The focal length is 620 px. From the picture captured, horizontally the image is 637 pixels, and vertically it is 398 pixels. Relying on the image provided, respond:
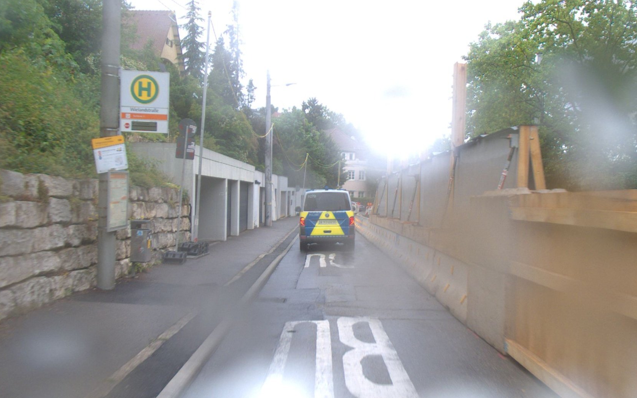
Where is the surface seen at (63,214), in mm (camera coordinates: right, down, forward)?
(-3703, 215, 9060)

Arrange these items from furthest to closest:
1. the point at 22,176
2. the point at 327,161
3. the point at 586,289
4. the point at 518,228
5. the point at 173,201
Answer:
the point at 327,161, the point at 173,201, the point at 22,176, the point at 518,228, the point at 586,289

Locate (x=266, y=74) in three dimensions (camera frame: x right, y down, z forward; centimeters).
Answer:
(-312, -719, 3755)

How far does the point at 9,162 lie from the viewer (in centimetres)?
838

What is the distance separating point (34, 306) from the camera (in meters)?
7.65

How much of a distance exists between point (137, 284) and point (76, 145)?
2.91 metres

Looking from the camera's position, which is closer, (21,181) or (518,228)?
(518,228)

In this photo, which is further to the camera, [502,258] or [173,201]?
[173,201]

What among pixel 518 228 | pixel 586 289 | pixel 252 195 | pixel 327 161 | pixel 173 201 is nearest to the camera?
pixel 586 289

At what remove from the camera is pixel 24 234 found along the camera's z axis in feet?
25.3

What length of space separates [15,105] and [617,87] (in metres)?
26.7

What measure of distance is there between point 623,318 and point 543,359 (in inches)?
51.4

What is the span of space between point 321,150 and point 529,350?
6704 cm

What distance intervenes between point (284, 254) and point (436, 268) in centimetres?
704

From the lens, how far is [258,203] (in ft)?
111

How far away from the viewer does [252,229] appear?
99.2 ft

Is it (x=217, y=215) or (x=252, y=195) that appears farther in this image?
(x=252, y=195)

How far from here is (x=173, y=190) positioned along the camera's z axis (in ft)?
51.0

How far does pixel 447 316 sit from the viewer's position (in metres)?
8.26

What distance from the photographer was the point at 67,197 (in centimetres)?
929

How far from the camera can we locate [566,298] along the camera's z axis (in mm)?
5127

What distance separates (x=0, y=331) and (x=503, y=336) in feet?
17.2

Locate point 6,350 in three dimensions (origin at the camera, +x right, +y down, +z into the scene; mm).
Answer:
(-2831, 1312, 5677)
